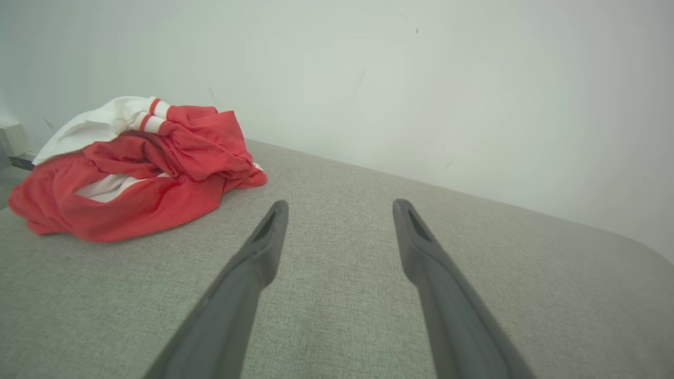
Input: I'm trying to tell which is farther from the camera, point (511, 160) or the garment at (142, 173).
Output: point (511, 160)
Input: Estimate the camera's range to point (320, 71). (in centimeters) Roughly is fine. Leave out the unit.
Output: 55
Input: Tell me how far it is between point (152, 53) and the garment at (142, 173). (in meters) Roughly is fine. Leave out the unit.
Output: 0.50
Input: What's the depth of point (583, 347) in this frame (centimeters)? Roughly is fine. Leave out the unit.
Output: 25
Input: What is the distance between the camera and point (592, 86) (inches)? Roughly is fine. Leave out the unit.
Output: 21
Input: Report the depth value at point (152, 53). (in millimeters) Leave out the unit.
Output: 553
